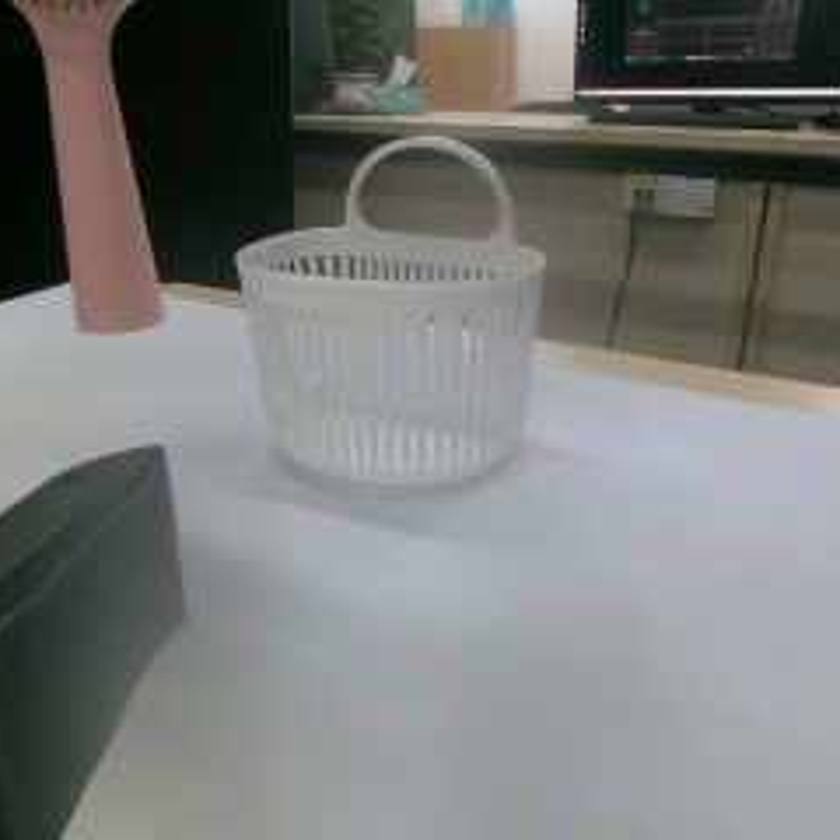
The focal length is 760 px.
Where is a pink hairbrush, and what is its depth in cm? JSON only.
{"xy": [113, 264], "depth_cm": 26.6}
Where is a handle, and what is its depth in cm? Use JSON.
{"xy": [428, 141], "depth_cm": 35.3}
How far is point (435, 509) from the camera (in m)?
0.322
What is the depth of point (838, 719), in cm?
21.7
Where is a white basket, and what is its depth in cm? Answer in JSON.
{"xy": [390, 313], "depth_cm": 29.7}
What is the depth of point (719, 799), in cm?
19.4
